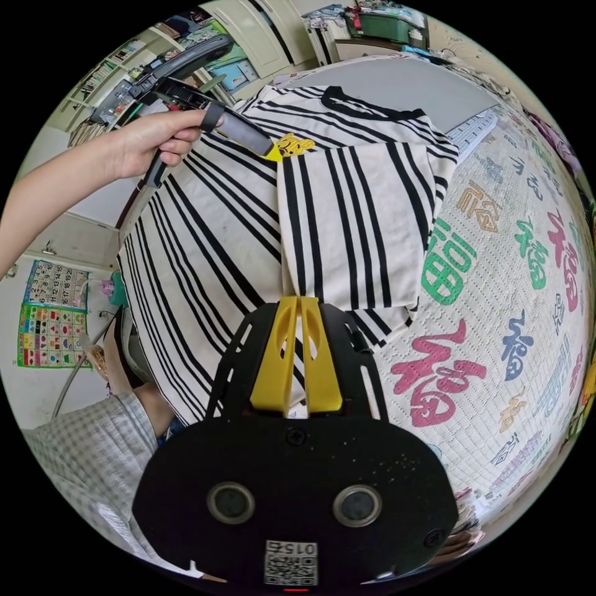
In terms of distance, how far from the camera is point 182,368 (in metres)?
0.230

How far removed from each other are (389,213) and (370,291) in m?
0.089

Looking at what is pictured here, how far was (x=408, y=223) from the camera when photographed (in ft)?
0.510

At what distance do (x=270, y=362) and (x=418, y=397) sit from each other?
0.178 meters

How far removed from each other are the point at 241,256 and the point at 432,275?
0.735 feet

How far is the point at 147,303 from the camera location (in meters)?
0.261

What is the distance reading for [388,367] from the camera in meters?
0.162

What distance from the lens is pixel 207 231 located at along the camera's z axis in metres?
0.228

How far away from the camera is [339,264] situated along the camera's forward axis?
17.5 cm

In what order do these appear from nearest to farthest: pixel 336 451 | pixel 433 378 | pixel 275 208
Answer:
pixel 336 451, pixel 433 378, pixel 275 208

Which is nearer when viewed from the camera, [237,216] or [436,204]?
[436,204]

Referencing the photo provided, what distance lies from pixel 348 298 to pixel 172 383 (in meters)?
0.314

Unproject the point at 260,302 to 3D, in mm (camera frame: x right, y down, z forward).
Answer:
(-45, -1, 198)

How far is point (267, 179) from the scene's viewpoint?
206 mm

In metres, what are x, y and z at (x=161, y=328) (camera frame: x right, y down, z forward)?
(-0.240, 0.044, 0.246)

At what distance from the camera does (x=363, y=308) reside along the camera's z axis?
16.6 cm

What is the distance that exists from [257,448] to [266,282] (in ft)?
0.567

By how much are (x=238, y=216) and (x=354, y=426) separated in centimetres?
25.1

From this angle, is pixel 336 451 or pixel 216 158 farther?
pixel 216 158

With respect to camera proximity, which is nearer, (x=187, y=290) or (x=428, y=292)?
(x=428, y=292)

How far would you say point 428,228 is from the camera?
150 mm

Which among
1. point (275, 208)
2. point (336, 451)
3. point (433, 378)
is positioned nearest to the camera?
point (336, 451)

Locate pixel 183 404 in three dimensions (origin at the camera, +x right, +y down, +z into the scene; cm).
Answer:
(-20.1, 17.6, 23.3)
